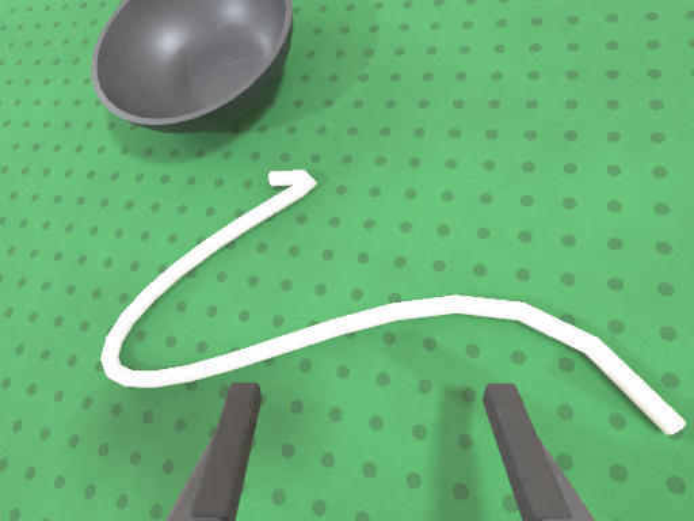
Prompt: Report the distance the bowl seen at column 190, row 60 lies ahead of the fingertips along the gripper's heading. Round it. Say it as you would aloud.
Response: sixteen centimetres

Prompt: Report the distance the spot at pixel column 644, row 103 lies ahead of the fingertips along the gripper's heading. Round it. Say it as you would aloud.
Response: nine centimetres

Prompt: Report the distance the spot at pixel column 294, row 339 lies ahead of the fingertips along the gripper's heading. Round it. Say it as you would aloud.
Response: three centimetres

